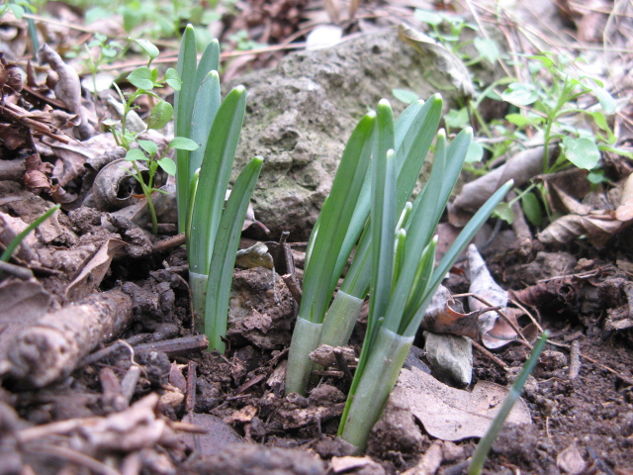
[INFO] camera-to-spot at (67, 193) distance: 270mm
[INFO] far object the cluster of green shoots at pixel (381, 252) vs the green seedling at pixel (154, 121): the green seedling
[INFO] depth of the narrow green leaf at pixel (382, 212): 199mm
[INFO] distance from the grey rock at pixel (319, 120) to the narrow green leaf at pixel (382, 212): 134mm
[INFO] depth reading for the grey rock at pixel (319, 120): 322mm
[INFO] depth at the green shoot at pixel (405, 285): 198mm
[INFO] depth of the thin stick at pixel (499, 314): 257mm
